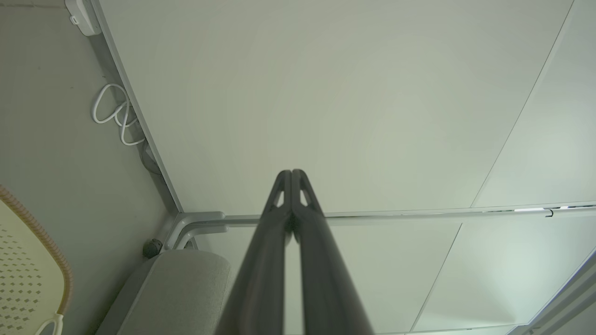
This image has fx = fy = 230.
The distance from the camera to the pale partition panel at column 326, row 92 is 25.8 in.
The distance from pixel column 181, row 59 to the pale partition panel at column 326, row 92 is 16.0 in.
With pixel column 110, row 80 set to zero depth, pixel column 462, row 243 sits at 11.8 in.
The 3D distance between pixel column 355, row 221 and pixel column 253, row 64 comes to 27.0 in.
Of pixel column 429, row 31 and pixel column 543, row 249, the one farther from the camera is pixel column 543, row 249.
